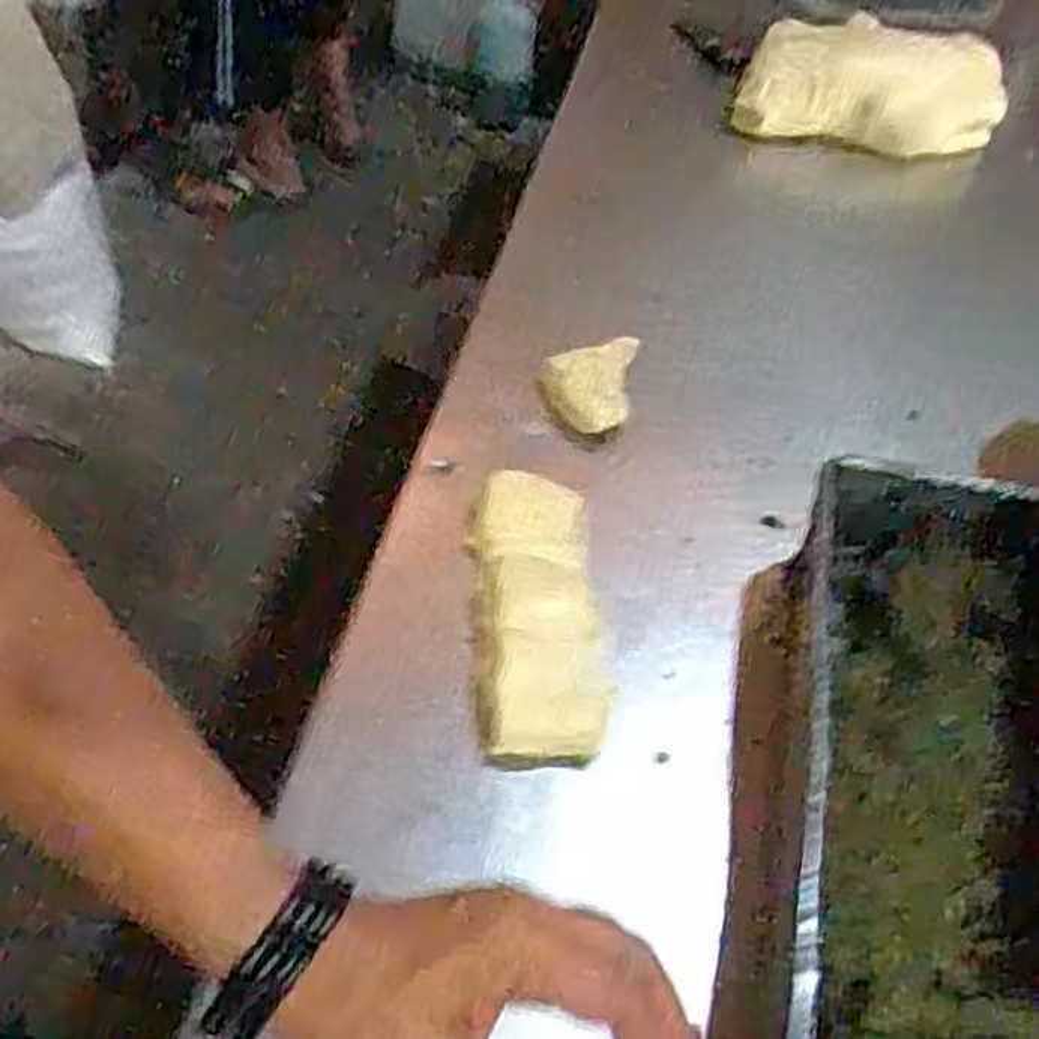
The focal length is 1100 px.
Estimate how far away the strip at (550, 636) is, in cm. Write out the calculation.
Edges: (533, 473), (545, 766)
True span ≈ 14.8 cm
Span in the image = √((545 − 533)² + (766 − 473)²) = 293 px
Depth = focal length × true span ÷ span in the image = 1100 × 14.8 ÷ 293 = 55.6 cm
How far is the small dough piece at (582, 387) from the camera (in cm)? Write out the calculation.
Edges: (537, 383), (627, 383)
True span ≈ 5.5 cm
Span in the image = 627 − 537 = 90 px
Depth = focal length × true span ÷ span in the image = 1100 × 5.5 ÷ 90 = 67.2 cm
